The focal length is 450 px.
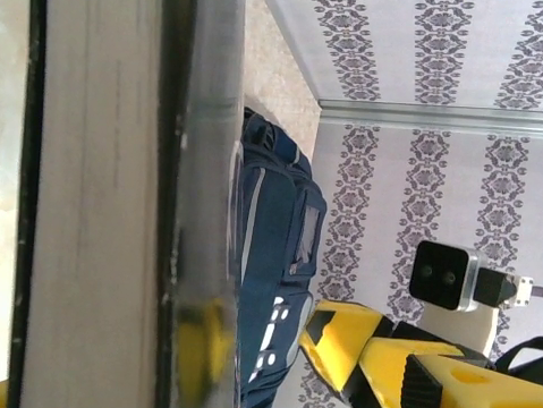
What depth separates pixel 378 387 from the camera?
0.22 m

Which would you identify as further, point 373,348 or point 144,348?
point 373,348

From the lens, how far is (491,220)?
0.80 m

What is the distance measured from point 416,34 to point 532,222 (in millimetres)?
397

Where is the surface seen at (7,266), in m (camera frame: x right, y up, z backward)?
(-0.148, -0.035, -0.247)

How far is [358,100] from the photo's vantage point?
2.886 ft

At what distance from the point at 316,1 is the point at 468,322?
0.48 meters

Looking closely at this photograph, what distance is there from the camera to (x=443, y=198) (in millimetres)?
827

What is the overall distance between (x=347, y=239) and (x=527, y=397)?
2.620 ft

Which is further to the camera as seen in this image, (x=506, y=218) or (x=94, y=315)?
(x=506, y=218)

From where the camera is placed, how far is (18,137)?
0.803 ft

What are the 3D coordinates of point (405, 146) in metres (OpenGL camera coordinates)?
(0.260, 0.111, -0.869)

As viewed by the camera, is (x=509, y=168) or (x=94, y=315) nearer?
(x=94, y=315)

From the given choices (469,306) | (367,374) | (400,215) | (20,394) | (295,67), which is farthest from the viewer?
(400,215)

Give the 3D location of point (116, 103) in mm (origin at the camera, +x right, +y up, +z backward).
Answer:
(-18, 11, -51)

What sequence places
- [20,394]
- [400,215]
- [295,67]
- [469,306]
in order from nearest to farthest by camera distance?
[20,394], [469,306], [295,67], [400,215]

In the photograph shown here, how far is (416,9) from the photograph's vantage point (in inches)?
22.80

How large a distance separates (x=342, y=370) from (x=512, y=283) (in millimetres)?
120

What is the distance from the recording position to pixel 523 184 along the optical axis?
0.79 m

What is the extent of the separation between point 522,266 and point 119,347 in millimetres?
851

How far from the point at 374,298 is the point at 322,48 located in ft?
1.48

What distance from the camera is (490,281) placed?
274 mm

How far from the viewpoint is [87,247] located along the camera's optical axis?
4.9 centimetres
